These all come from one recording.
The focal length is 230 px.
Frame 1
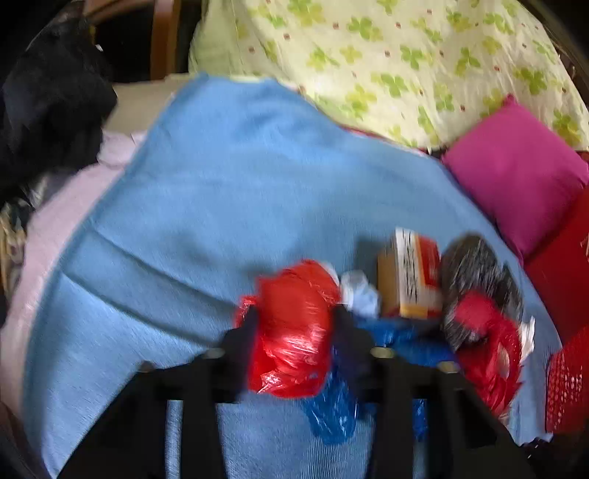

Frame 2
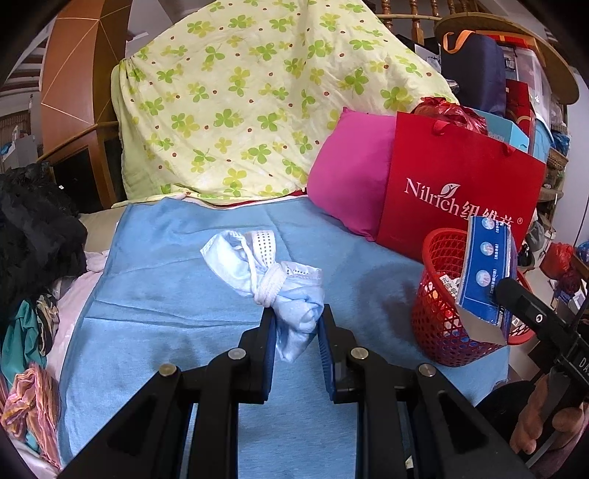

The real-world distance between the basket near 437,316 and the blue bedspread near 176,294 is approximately 463 millimetres.
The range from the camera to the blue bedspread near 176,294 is 413 millimetres.
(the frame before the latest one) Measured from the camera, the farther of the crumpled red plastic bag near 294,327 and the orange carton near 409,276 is the orange carton.
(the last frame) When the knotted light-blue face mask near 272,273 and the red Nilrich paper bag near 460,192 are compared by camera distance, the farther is the red Nilrich paper bag.
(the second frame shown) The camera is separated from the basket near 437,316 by 244 millimetres.
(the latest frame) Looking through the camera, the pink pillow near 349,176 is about 556 millimetres away.
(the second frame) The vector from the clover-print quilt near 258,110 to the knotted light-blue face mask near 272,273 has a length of 1006 millimetres.
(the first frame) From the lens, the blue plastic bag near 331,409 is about 112 millimetres away.
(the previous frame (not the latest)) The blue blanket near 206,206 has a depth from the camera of 220 millimetres.
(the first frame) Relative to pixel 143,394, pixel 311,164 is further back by 265 millimetres.
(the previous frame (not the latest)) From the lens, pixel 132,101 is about 316 millimetres away.
